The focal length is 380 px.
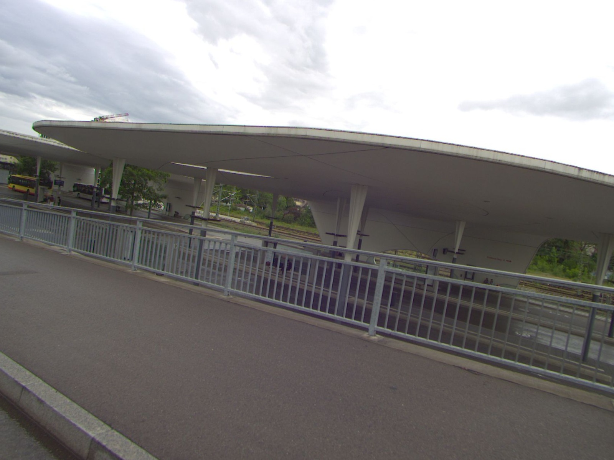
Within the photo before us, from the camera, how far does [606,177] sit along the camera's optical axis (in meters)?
10.4

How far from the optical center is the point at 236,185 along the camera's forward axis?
125 feet

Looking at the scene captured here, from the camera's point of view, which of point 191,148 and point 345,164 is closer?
point 345,164

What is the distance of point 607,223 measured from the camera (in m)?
14.4

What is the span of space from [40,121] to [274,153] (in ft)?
52.6

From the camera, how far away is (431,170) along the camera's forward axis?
1152cm

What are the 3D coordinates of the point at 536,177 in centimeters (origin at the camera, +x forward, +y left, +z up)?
(1072, -669, 147)

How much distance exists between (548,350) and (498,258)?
70.9 ft

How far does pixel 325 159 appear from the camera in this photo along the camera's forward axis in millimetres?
12805

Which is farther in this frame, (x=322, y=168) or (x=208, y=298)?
(x=208, y=298)

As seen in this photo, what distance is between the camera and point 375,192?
59.9ft

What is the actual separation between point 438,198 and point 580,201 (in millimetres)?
5153

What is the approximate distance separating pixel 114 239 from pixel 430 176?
29.9 feet

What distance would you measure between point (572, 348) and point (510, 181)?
16941mm

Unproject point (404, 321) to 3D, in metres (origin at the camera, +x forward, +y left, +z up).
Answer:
(22.59, -5.93, -5.32)

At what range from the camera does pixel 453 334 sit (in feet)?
69.8

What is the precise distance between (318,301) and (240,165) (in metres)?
11.1

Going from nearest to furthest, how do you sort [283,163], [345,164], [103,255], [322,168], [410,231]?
[103,255] → [345,164] → [322,168] → [283,163] → [410,231]

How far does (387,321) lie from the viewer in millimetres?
21927

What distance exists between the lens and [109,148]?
2163cm

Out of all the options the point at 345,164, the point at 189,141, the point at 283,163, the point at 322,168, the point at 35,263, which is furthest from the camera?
the point at 189,141

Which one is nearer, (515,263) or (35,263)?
(35,263)

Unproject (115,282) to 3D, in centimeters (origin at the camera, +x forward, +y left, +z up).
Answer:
(636, 313, -83)
